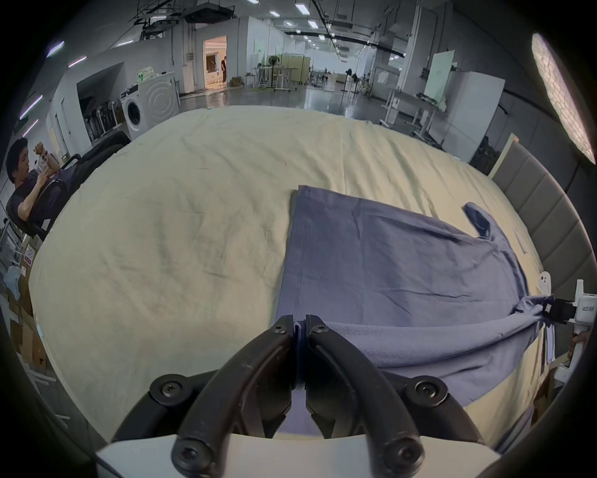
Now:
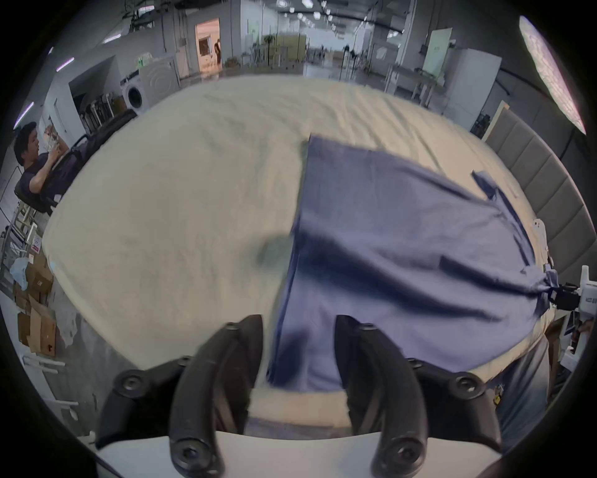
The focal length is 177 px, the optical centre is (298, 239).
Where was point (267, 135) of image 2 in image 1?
[224, 231]
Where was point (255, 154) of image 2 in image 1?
[204, 275]
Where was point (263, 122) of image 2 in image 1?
[226, 200]
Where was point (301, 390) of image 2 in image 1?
out of view
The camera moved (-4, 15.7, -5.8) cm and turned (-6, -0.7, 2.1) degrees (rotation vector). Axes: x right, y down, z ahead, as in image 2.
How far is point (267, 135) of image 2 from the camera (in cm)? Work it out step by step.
Match in image 1: (224, 231)
Lens distortion: too large to triangulate
Estimated depth: about 27.9 cm
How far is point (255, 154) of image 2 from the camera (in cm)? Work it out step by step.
Match in image 1: (204, 275)
Lens distortion: too large to triangulate
Estimated depth: about 24.8 cm
